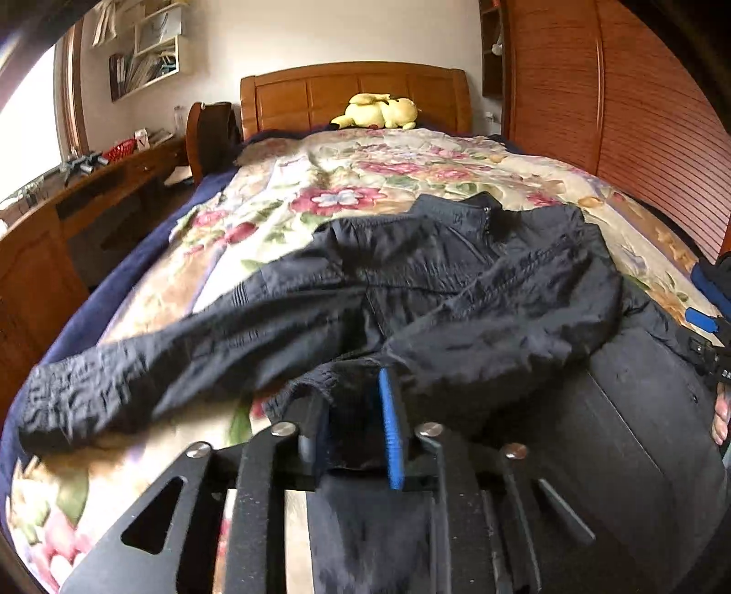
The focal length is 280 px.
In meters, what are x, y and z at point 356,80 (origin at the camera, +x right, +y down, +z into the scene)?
(-0.009, -1.285, 1.216)

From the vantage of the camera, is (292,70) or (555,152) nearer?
(555,152)

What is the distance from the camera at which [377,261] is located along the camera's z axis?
349 mm

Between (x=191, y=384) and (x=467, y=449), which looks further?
(x=191, y=384)

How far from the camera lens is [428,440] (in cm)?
7.1

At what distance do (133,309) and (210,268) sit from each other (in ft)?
0.445

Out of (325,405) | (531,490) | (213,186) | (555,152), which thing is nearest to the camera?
(531,490)

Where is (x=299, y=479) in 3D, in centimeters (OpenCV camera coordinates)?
(-1.6, 4.7, 6.5)

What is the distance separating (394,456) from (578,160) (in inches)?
53.97

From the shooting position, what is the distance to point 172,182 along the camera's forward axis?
1.037 m

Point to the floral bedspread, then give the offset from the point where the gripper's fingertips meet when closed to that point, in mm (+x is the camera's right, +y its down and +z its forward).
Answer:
(347, 183), offset (-24, -337, 514)

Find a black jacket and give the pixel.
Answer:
(457,283)

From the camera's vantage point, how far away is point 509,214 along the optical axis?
1.389 ft

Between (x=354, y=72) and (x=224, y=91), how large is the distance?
2.527 ft

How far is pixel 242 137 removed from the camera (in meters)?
1.290

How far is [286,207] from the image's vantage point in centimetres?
52.6

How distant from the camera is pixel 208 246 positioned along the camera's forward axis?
42.4 cm

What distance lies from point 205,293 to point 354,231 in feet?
0.700

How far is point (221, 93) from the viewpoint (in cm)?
115.5
